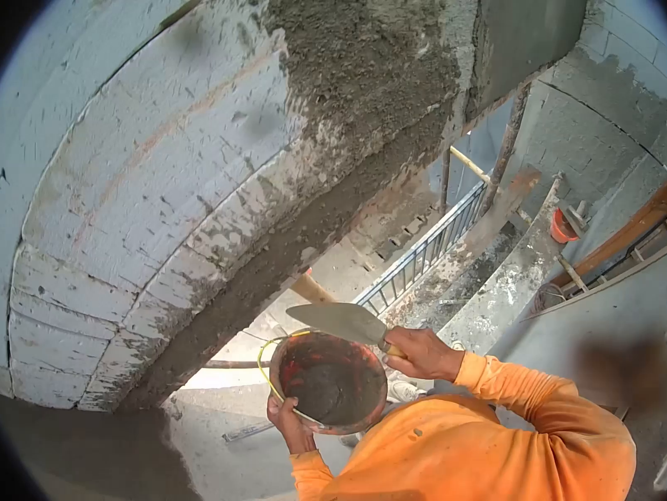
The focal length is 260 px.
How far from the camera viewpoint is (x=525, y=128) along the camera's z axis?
4.990 ft

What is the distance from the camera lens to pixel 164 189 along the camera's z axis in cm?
22.1

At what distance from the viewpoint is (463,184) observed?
2928 mm

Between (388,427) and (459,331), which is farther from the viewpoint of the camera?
(459,331)

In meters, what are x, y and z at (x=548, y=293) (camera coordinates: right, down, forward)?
(1.622, 0.327, 1.421)

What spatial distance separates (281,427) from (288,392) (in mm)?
275

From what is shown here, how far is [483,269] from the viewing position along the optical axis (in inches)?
98.68

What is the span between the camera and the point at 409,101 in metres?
0.352

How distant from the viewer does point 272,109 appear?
242 mm

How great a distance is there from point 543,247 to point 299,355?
5.514 feet

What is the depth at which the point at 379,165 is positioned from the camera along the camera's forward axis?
44.2 cm

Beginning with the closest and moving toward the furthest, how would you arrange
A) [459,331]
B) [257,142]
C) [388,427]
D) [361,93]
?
[257,142] < [361,93] < [388,427] < [459,331]

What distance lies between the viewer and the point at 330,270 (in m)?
7.041

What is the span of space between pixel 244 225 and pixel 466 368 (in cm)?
41.5

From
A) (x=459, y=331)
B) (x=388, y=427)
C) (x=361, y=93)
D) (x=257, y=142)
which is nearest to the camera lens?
(x=257, y=142)

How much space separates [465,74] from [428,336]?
51.3 centimetres

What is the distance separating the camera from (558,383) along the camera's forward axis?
25.0 centimetres

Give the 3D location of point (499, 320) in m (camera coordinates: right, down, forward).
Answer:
(0.965, 0.413, 1.232)

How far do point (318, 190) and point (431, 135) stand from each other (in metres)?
0.291

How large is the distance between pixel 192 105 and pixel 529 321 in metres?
2.110

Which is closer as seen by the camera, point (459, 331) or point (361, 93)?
point (361, 93)

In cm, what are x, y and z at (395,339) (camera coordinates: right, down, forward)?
(9.8, 14.3, 38.6)
